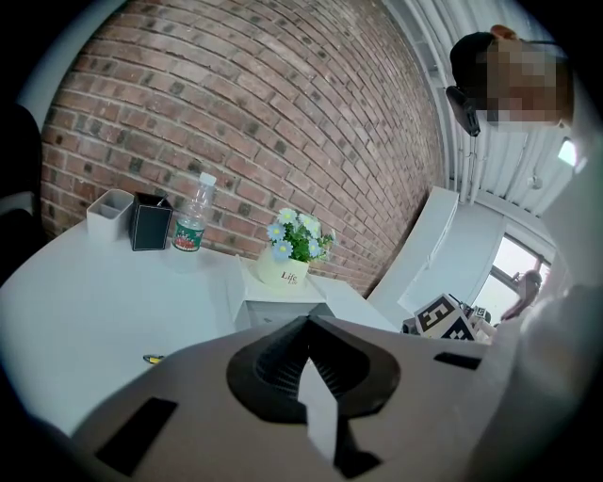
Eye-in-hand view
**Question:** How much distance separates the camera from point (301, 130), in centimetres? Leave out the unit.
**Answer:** 40.8

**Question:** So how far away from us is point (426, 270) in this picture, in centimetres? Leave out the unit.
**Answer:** 176.7

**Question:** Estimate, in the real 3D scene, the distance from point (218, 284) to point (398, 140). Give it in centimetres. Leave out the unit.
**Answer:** 111.3

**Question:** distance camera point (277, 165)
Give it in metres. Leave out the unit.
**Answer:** 0.433

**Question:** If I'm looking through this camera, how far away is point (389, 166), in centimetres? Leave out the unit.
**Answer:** 69.9

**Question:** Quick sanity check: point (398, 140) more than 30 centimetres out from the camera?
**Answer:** yep

